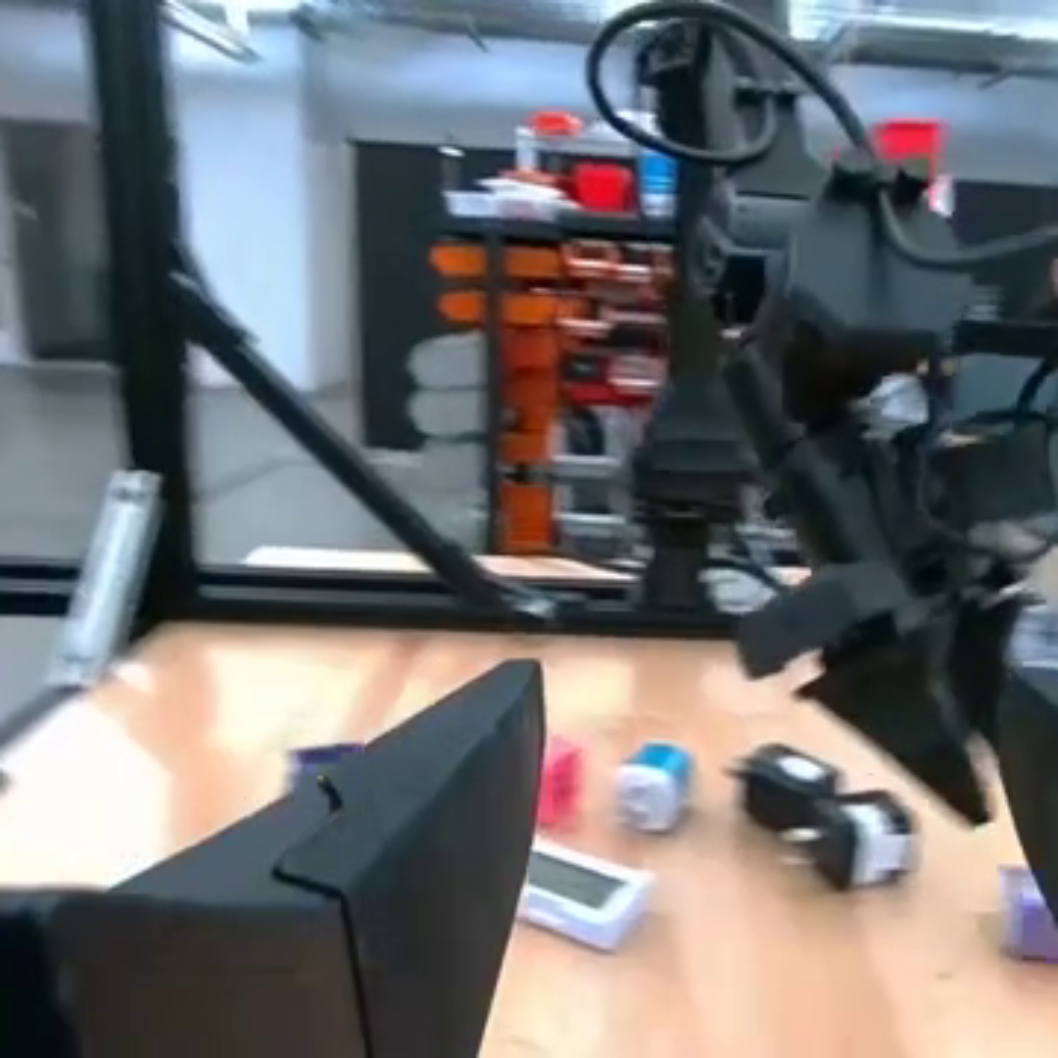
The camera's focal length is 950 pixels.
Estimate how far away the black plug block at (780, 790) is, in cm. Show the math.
Physical size ≈ 3.9 cm
Endpoints: (762, 828), (798, 754)
Size in the image = √((798 - 762)² + (828 - 754)²) = 82 px
Distance from the camera = focal length · physical size / size in the image = 950 · 3.9 / 82 = 45.2 cm
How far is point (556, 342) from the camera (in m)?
2.496
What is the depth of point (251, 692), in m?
0.564
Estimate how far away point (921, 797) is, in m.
0.490
